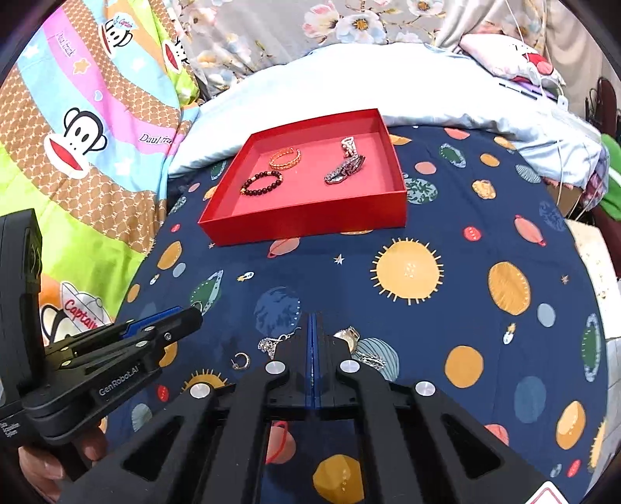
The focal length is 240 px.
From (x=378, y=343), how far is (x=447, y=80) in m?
0.697

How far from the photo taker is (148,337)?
0.109m

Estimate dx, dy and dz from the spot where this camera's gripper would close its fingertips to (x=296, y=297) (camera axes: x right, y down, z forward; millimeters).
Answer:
(-16, -1, 105)

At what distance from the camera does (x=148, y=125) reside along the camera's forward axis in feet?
1.702

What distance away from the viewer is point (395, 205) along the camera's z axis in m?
0.220

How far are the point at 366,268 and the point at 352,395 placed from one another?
0.552 feet

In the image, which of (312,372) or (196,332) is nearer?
(312,372)

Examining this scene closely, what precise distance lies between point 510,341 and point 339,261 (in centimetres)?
18.7

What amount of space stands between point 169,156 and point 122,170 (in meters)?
0.135

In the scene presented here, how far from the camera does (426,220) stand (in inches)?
9.47

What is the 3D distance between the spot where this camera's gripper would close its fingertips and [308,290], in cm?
10.6

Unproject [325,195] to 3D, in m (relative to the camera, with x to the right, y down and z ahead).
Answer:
(0.018, -0.085, 0.307)

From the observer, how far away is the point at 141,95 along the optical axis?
500 mm

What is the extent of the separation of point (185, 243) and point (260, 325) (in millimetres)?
208

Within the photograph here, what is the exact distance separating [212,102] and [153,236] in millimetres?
694

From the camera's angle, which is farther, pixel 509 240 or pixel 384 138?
pixel 384 138

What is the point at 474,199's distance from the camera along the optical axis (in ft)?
0.784

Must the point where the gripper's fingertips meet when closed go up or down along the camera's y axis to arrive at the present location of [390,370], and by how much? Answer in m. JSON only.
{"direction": "down", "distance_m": 0.050}

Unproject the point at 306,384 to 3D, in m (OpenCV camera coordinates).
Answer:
(-0.002, 0.044, 0.077)

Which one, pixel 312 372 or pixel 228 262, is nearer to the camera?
pixel 312 372

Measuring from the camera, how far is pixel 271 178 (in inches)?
14.51

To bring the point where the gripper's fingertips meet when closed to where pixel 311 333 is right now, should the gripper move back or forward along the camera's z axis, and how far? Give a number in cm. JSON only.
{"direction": "back", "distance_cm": 2.5}

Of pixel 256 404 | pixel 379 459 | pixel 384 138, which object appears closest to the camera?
pixel 379 459

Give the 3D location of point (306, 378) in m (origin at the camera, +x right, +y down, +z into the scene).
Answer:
(-0.002, 0.042, 0.080)

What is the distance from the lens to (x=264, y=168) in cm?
39.6

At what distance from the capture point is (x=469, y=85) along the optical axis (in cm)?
40.4

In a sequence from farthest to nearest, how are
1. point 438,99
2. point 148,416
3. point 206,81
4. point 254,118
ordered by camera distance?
point 206,81 → point 254,118 → point 438,99 → point 148,416
